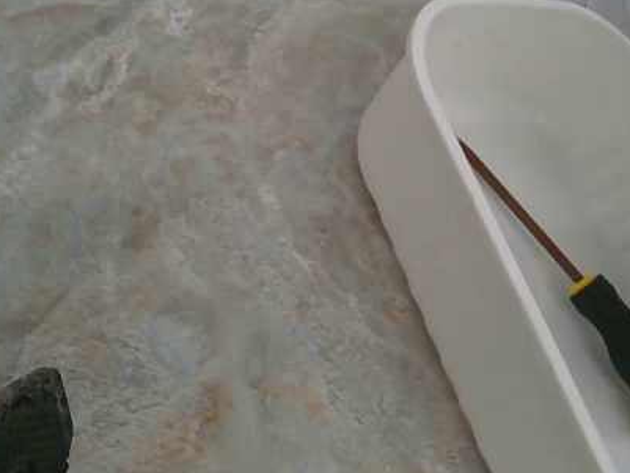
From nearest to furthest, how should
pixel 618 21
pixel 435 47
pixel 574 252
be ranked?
pixel 435 47, pixel 574 252, pixel 618 21

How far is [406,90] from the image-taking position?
0.692 ft

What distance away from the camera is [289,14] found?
28.4 cm

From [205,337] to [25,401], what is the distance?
0.386 ft

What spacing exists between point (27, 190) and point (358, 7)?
18.9 cm

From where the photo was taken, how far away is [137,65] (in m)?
0.236

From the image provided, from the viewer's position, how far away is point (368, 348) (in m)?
0.231

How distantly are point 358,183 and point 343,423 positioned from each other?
0.098m

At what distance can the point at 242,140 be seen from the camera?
0.798 feet

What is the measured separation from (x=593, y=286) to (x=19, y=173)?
0.228 m

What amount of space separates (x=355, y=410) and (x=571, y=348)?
116 mm

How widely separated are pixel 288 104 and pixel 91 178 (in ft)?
0.292

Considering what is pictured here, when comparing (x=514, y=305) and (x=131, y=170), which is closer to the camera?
(x=514, y=305)

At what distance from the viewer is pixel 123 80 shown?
0.756 feet

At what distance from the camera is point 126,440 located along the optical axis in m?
0.184

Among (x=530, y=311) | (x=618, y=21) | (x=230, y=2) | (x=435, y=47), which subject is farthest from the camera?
(x=618, y=21)

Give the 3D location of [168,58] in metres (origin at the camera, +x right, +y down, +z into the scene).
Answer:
(-0.058, -0.070, 0.243)

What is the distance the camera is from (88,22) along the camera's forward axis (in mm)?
234

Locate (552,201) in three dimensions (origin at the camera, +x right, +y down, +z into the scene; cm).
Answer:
(12.2, -1.8, 30.9)

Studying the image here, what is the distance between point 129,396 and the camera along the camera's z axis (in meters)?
0.189

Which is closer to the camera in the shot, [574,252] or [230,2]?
[230,2]

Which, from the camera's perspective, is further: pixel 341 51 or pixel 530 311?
pixel 341 51

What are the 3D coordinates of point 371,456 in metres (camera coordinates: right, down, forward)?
(0.020, 0.074, 0.214)
